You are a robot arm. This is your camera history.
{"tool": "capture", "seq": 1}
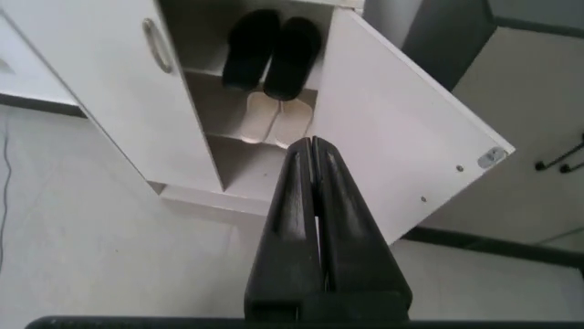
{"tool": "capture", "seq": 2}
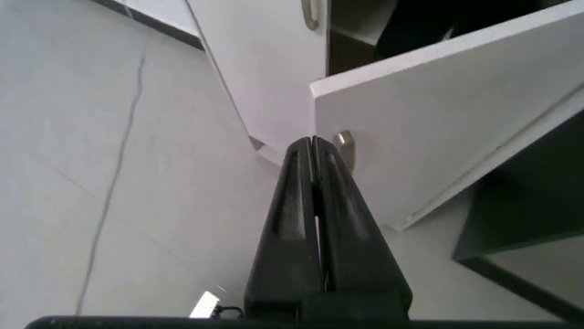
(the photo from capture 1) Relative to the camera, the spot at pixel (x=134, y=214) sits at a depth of 45 inches.
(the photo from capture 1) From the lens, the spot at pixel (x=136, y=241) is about 42 inches away.
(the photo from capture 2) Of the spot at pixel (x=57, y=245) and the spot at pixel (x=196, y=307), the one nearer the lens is the spot at pixel (x=196, y=307).
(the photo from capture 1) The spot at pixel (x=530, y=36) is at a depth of 15 inches.
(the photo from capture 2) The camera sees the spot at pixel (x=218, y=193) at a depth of 43 inches.
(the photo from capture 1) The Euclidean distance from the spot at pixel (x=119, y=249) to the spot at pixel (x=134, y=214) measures 5 inches.
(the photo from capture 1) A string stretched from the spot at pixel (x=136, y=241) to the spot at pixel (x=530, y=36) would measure 47 inches.
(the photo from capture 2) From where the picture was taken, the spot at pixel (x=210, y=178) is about 44 inches away.
